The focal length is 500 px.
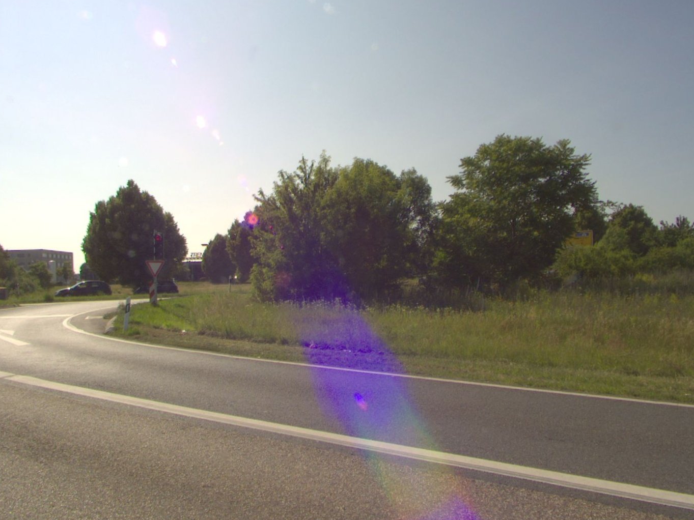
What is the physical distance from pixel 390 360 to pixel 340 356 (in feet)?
3.30

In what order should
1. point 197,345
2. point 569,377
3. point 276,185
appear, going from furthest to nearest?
point 276,185 > point 197,345 > point 569,377

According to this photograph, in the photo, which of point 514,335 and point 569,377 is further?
point 514,335

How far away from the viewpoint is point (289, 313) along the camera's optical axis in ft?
54.2

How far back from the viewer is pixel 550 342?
36.5ft

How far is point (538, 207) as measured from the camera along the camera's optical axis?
34.2m

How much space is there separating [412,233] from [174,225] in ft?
87.1

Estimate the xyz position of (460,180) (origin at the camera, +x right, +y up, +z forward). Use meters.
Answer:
(7.45, 5.05, 34.47)

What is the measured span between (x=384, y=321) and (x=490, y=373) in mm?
6221

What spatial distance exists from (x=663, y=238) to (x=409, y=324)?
53.9 metres

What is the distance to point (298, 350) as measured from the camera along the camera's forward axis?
10.9 m

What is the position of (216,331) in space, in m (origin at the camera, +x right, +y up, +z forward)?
(-3.59, -1.87, 13.34)

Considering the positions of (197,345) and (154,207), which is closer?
(197,345)

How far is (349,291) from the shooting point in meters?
27.8

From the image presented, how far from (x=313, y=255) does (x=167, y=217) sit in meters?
29.2

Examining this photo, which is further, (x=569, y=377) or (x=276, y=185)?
(x=276, y=185)

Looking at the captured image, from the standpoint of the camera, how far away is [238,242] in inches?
2028

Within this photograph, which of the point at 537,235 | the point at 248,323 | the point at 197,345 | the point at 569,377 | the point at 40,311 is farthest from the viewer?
the point at 537,235

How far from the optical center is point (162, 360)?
29.7ft

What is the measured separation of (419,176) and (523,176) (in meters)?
5.88

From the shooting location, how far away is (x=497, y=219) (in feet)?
99.4

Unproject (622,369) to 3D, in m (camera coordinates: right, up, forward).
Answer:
(4.61, -1.78, 8.87)

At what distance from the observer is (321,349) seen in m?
11.3
